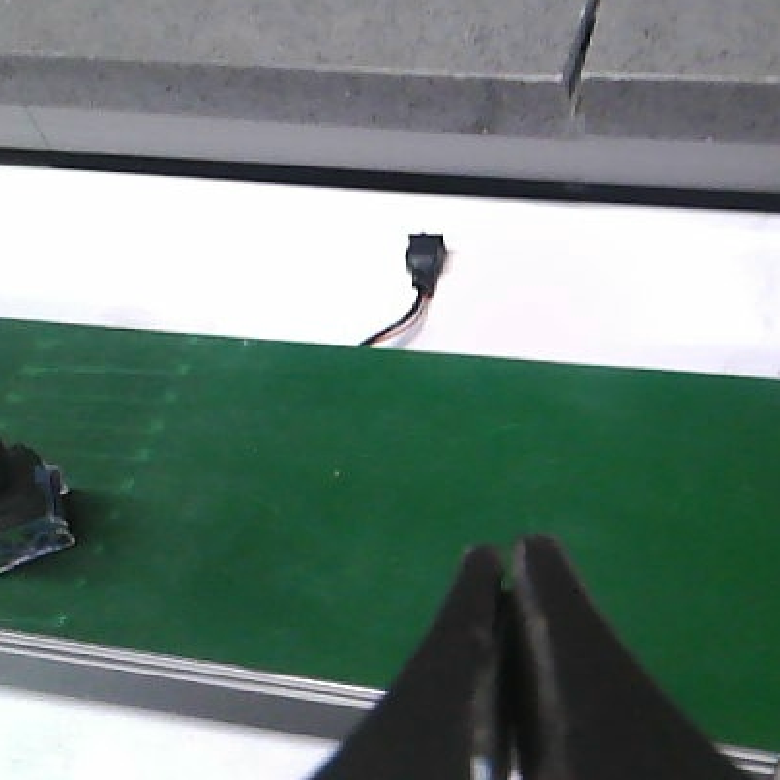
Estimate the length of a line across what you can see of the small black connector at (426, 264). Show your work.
True size ≈ 3.5 cm
Endpoints: (426, 235), (426, 295)
Size in the image = 295 - 235 = 60 px
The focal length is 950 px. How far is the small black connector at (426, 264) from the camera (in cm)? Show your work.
Distance from the camera = focal length × true size / size in the image = 950 × 3.5 / 60 = 55.4 cm
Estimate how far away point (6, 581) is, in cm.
35.6
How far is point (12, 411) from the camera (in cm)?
40.0
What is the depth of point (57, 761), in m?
0.38
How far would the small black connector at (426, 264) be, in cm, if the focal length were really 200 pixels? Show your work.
Distance from the camera = focal length × true size / size in the image = 200 × 3.5 / 60 = 11.7 cm
